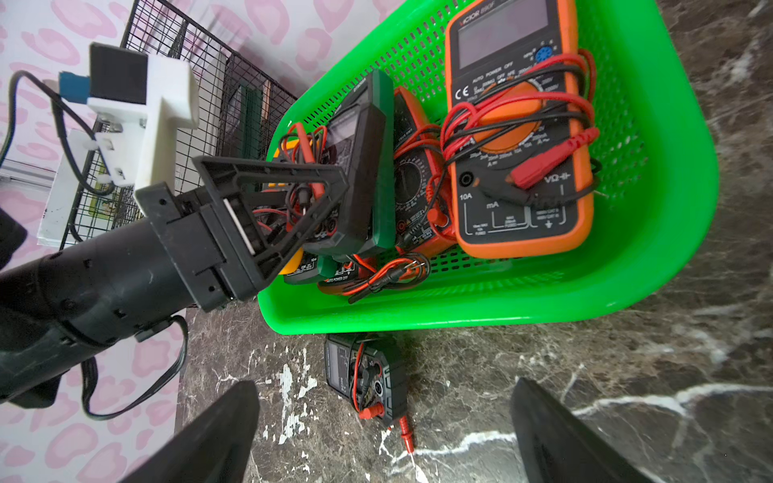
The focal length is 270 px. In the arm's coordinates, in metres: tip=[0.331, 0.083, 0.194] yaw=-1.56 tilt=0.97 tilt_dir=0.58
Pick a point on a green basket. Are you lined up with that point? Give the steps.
Green basket: at (460, 320)
Where the gripper would land if it went straight down: (517, 360)
Gap right in the image ≈ -0.006 m
Gap up in the image ≈ 0.028 m
Image right, in the arm's axes = (cos(yaw), sin(yaw)) = (cos(-1.56), sin(-1.56)) = (0.011, -1.000)
Image up, in the arm's axes = (-sin(yaw), cos(yaw)) = (1.000, 0.011)
Move = gap right × image right + gap up × image up = -0.006 × (0.011, -1.000) + 0.028 × (1.000, 0.011) = (0.028, 0.006) m
Goal = tip + move = (0.331, 0.083) + (0.028, 0.006) = (0.359, 0.089) m
Distance to move = √(0.028² + 0.006²) = 0.029 m
Lined up (within 0.02 m)? 0.029 ≥ 0.02, so no
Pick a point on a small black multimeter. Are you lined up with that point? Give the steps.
Small black multimeter: at (368, 378)
Where the gripper would land if it went straight down: (517, 360)
Gap right in the image ≈ -0.112 m
Gap up in the image ≈ -0.016 m
Image right, in the arm's axes = (cos(yaw), sin(yaw)) = (cos(-1.56), sin(-1.56)) = (0.011, -1.000)
Image up, in the arm's axes = (-sin(yaw), cos(yaw)) = (1.000, 0.011)
Move = gap right × image right + gap up × image up = -0.112 × (0.011, -1.000) + (-0.016) × (1.000, 0.011) = (-0.017, 0.112) m
Goal = tip + move = (0.331, 0.083) + (-0.017, 0.112) = (0.314, 0.195) m
Distance to move = √((-0.017)² + 0.112²) = 0.113 m
Lined up (within 0.02 m)? 0.113 ≥ 0.02, so no
